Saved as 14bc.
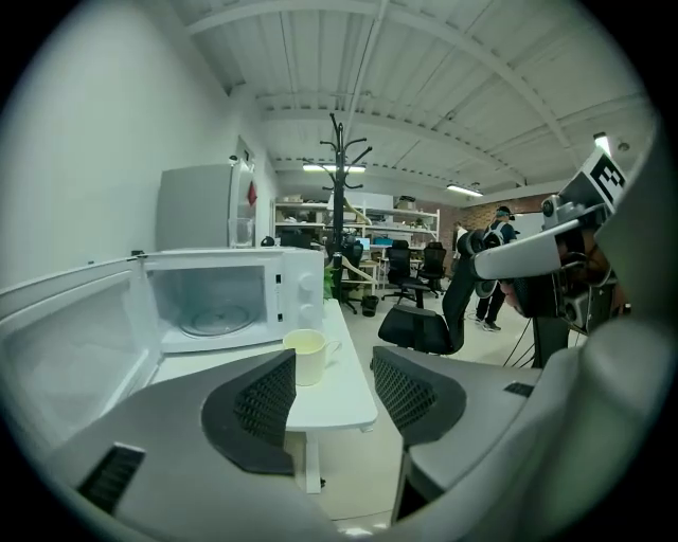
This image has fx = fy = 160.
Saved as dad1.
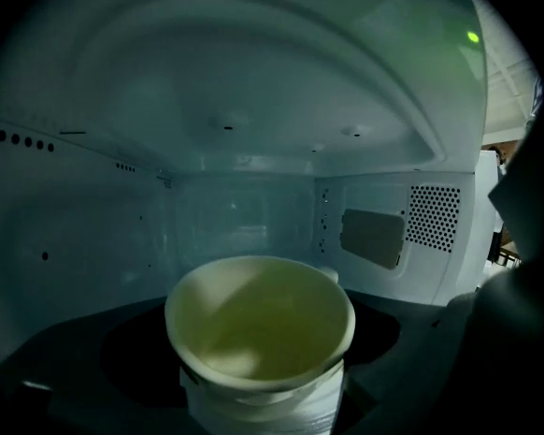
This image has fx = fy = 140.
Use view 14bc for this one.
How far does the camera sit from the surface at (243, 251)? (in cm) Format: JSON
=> {"answer_cm": 32.5}
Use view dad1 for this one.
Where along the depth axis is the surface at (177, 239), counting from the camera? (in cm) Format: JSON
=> {"answer_cm": 20.9}
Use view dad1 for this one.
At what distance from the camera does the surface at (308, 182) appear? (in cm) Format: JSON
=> {"answer_cm": 29.1}
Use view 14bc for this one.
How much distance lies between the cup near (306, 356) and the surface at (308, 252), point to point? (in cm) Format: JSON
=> {"answer_cm": 22.4}
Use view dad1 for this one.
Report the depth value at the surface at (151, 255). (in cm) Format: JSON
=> {"answer_cm": 14.1}
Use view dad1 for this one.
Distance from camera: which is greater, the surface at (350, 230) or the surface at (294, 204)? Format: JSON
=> {"answer": "surface at (294, 204)"}
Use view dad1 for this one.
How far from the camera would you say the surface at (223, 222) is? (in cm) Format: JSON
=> {"answer_cm": 24.0}
